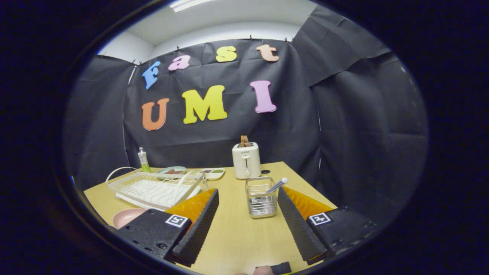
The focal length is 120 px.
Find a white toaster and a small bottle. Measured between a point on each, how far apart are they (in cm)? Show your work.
White toaster: at (246, 163), depth ≈ 54.5 cm
Small bottle: at (145, 166), depth ≈ 57.1 cm
Difference across the image ≈ 66.9 cm
Depth difference = 57.1 - 54.5 = 2.6 cm
Total distance = √(difference across the image² + depth difference²) = √(66.9² + 2.6²) = 67.0 cm
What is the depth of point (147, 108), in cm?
79.4
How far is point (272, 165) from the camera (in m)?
0.755
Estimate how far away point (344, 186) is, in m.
0.598
